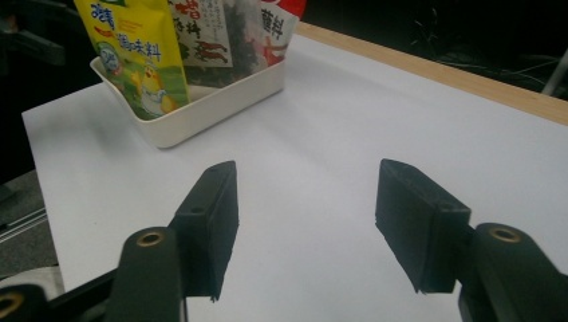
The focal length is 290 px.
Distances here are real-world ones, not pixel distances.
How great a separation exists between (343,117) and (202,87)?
7.96 inches

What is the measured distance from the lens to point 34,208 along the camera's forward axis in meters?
1.246

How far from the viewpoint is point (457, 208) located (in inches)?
2.63

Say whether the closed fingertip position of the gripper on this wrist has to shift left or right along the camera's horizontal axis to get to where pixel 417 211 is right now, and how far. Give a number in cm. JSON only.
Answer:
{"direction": "right", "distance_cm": 2.6}

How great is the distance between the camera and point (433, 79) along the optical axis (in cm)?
45.7

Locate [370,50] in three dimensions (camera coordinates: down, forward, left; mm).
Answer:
(-213, 560, -167)

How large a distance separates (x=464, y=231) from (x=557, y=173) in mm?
316

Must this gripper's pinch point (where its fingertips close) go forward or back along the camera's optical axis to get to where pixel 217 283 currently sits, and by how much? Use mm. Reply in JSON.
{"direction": "back", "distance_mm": 37}

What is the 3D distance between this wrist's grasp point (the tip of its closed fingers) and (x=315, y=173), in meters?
0.207

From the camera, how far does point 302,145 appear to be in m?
0.354

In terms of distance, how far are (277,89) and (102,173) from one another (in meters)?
0.258

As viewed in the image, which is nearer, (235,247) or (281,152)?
(235,247)

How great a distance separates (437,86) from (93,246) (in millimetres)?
468

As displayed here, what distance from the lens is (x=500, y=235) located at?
0.207 feet

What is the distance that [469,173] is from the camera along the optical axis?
29.7 cm

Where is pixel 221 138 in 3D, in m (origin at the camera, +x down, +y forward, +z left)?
(-0.029, 0.377, 0.080)

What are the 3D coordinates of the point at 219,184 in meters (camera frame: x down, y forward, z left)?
(0.007, 0.085, 0.019)

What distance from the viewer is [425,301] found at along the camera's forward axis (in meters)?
0.213

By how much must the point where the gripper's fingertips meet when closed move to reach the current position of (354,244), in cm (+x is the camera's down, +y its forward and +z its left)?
(6.6, 13.9, -5.2)

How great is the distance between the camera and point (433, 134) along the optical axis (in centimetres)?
34.4

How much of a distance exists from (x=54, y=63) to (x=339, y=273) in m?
0.375

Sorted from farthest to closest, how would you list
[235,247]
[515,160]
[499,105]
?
[499,105] > [515,160] > [235,247]

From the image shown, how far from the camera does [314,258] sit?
0.247 m

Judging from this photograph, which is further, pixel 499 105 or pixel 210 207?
pixel 499 105

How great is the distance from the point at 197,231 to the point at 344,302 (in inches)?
7.31

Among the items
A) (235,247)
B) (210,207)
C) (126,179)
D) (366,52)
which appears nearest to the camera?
(210,207)
